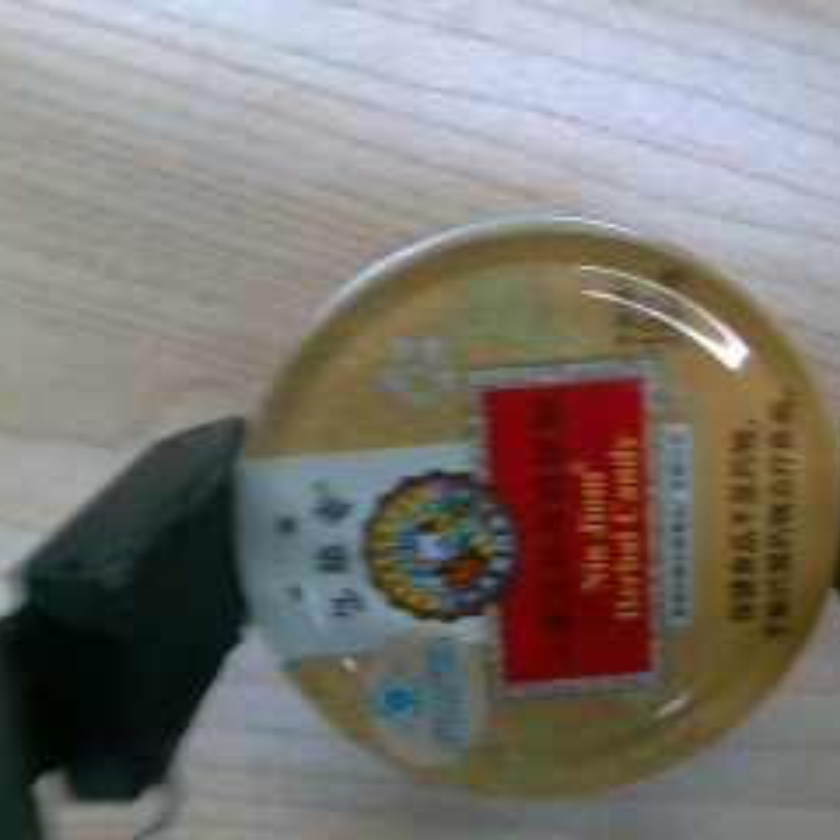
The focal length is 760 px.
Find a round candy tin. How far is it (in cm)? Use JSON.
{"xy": [540, 509], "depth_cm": 7.5}
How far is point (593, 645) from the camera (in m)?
0.078
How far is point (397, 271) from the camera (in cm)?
7.3
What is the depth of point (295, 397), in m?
0.075
